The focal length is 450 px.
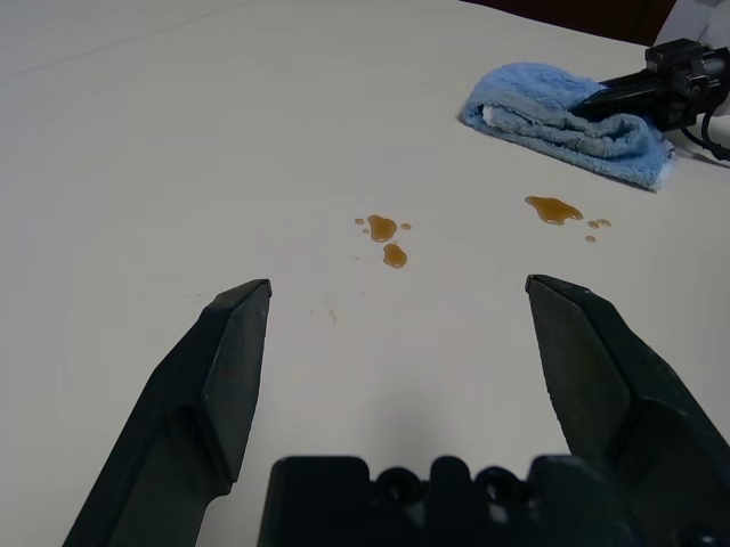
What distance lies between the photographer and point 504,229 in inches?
12.16

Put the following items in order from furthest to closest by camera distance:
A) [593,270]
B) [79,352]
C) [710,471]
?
[593,270] > [79,352] > [710,471]

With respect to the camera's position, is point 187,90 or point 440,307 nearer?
point 440,307

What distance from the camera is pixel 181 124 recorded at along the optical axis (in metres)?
0.351

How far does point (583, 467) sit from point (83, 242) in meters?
0.268

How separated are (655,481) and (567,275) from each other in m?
0.223

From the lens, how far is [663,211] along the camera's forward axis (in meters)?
0.352

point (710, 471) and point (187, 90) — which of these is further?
point (187, 90)

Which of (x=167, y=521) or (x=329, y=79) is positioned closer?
(x=167, y=521)

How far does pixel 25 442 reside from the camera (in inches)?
6.70

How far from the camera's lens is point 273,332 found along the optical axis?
0.732 ft

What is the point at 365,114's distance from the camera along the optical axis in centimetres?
40.6

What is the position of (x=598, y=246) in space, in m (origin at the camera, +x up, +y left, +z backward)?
(0.020, -0.159, -0.308)

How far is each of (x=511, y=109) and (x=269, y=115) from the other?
0.213 metres

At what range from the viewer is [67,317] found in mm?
212

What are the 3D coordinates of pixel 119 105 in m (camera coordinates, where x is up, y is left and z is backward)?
(0.137, 0.199, -0.359)

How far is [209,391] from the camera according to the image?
0.272ft

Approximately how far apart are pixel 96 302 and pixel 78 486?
0.090m

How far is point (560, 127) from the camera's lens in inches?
15.38

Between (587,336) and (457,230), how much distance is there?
21.3cm

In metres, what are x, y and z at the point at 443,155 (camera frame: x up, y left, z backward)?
(0.099, -0.063, -0.372)

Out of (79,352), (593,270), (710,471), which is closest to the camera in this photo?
(710,471)

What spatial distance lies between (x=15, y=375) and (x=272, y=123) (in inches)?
10.21
